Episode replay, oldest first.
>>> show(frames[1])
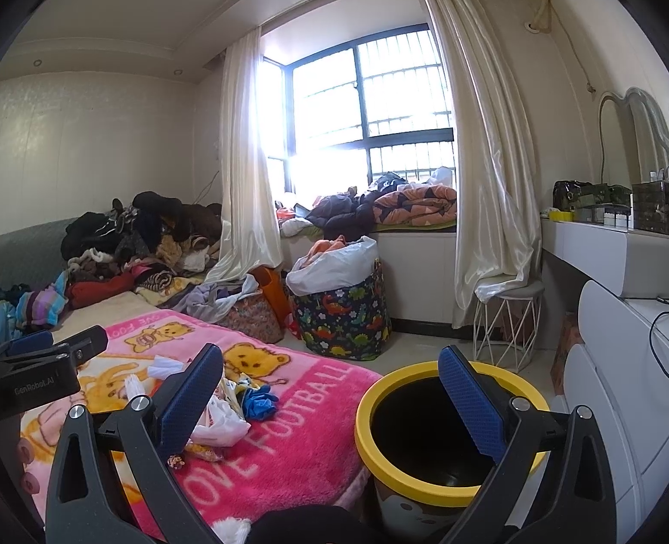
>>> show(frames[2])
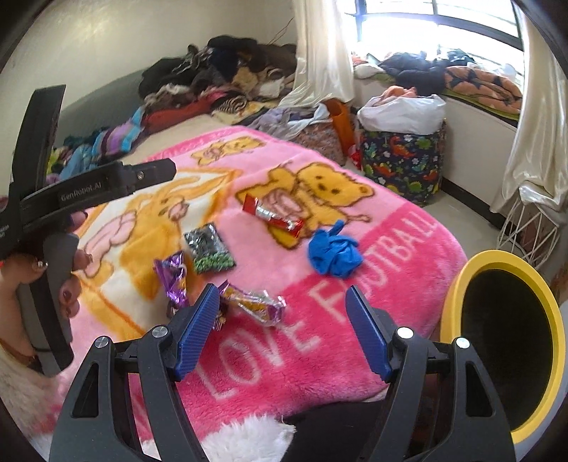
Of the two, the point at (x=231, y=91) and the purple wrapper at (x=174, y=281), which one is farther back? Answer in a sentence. Comparing the point at (x=231, y=91) with the purple wrapper at (x=174, y=281), the object at greater depth is the point at (x=231, y=91).
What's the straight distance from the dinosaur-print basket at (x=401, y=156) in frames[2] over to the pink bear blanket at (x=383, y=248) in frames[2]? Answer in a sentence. A string stretched from the dinosaur-print basket at (x=401, y=156) in frames[2] to the pink bear blanket at (x=383, y=248) in frames[2] would measure 0.92 metres.
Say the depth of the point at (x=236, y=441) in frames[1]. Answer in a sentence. The point at (x=236, y=441) in frames[1] lies at roughly 0.26 metres from the camera.
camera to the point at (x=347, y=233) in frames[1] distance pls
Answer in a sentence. The camera is separated from the point at (x=347, y=233) in frames[1] by 1.60 metres.
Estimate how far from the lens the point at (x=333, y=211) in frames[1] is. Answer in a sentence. The scene depth at the point at (x=333, y=211) in frames[1] is 1.76 metres.
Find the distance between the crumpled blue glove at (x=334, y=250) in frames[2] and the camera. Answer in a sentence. From the lens, the crumpled blue glove at (x=334, y=250) in frames[2] is about 0.24 metres away.
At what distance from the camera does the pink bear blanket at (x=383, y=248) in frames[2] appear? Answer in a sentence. As far as I can tell, the pink bear blanket at (x=383, y=248) in frames[2] is 0.27 metres from the camera.
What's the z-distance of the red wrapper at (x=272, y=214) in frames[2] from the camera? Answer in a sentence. The picture puts the red wrapper at (x=272, y=214) in frames[2] at a depth of 0.30 metres.
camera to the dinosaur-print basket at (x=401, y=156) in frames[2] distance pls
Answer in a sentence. Seen from the camera, the dinosaur-print basket at (x=401, y=156) in frames[2] lies at a depth of 0.94 metres.
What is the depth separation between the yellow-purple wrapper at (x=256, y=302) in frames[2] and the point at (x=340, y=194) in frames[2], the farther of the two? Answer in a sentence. The camera's distance to the point at (x=340, y=194) in frames[2] is greater than its distance to the yellow-purple wrapper at (x=256, y=302) in frames[2] by 0.16 metres.
